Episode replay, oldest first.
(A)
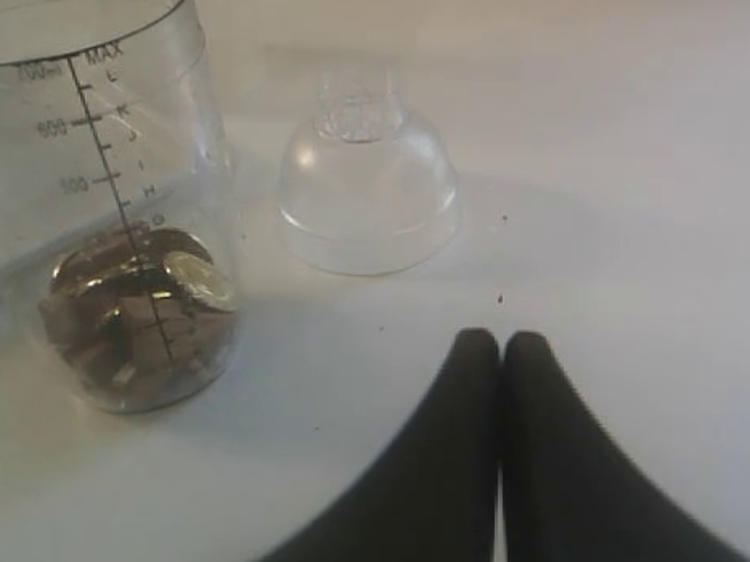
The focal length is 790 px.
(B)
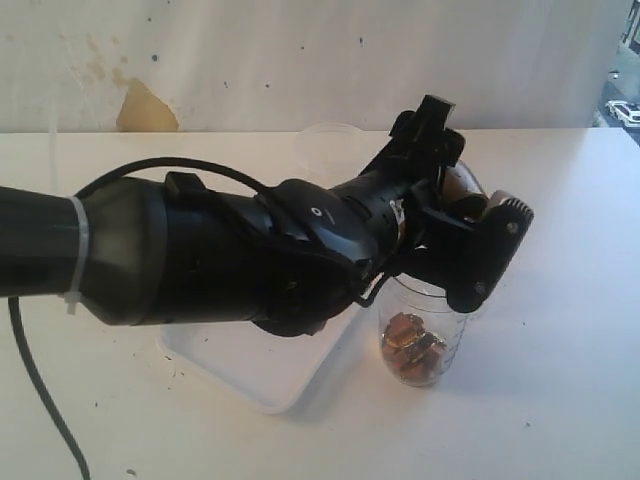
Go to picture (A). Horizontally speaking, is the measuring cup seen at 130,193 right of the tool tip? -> no
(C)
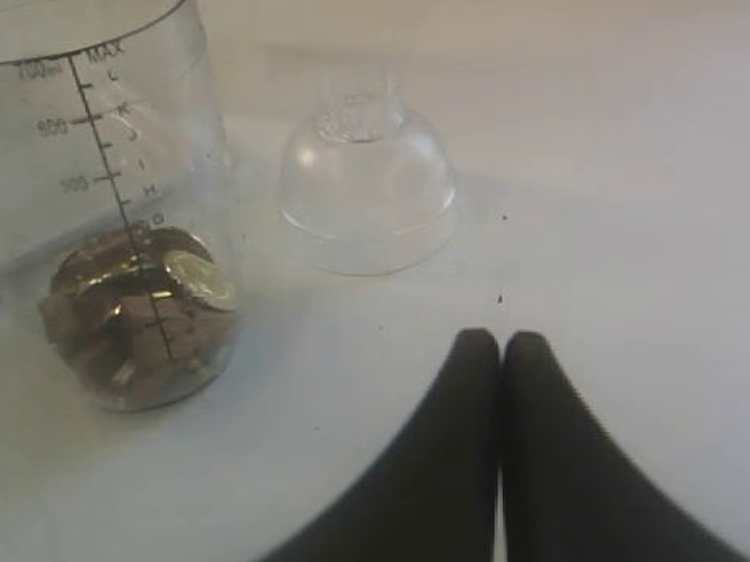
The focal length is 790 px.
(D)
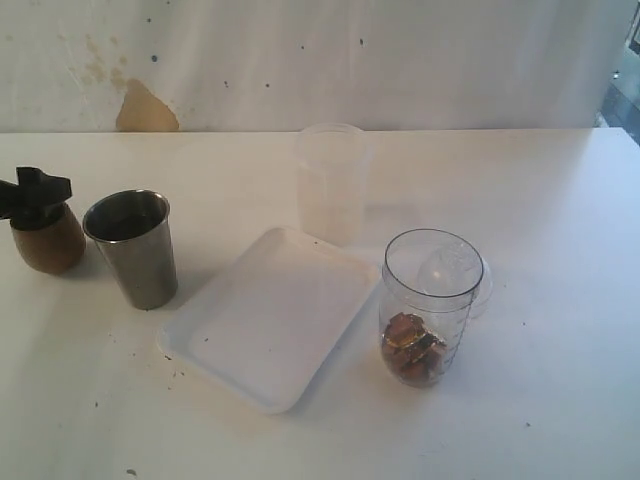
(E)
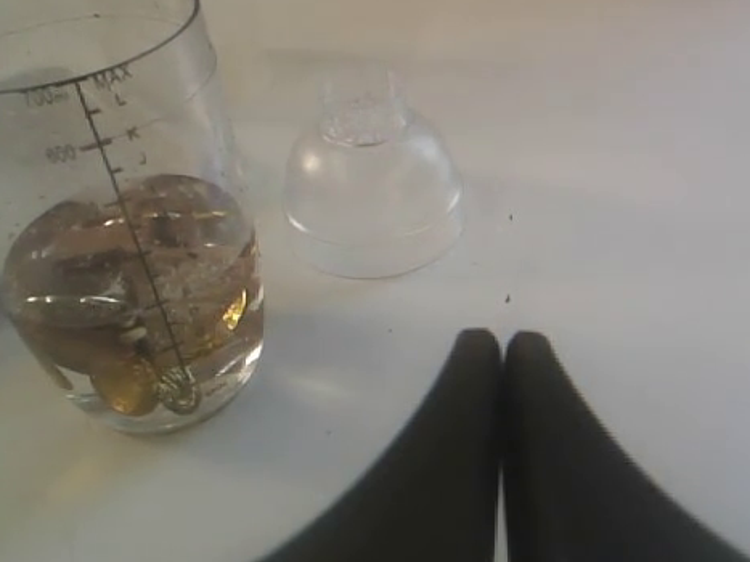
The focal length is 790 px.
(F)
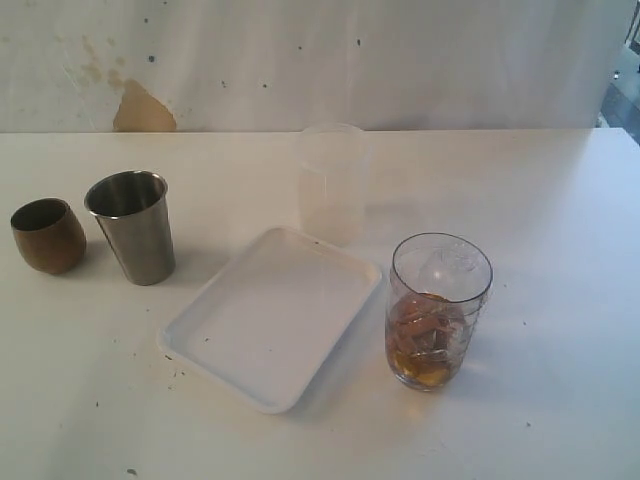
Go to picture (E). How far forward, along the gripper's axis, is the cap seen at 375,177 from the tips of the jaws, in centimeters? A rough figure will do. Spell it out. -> twenty-three centimetres
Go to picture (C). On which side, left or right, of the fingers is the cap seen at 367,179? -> left
